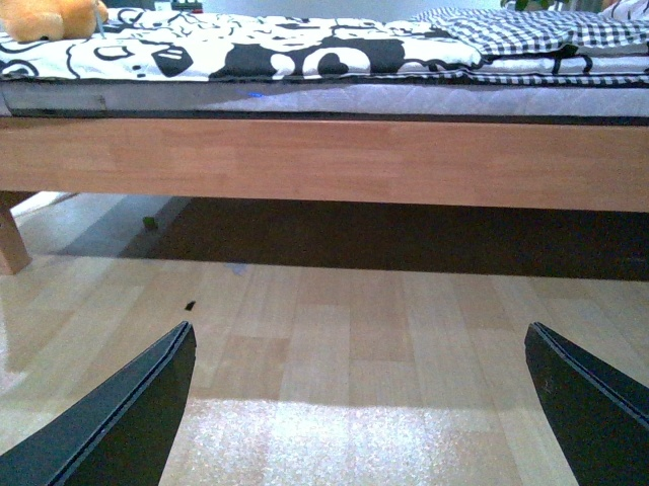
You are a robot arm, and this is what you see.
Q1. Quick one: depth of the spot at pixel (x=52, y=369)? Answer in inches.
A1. 30.3 inches

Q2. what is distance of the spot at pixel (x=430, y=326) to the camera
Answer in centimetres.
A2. 88.0 centimetres

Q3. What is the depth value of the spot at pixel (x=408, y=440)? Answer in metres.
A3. 0.642 metres

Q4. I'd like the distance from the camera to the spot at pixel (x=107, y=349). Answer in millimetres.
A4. 816 millimetres

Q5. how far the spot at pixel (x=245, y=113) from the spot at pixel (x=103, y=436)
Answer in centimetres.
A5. 78.8 centimetres

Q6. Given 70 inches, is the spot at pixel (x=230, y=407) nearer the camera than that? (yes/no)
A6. yes

